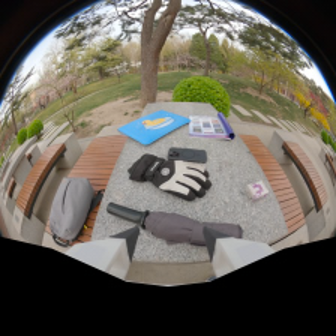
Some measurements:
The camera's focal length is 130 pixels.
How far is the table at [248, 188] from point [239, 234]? roughly 18.3 cm
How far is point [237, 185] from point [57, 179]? roughly 217.2 cm
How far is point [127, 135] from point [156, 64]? roughly 262.6 cm
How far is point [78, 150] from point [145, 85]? roughly 196.4 cm
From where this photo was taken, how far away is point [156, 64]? roughly 218.3 cm
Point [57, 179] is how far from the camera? roughly 144.1 cm
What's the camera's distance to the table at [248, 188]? roughly 35.2 cm
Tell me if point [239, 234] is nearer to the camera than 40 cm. yes
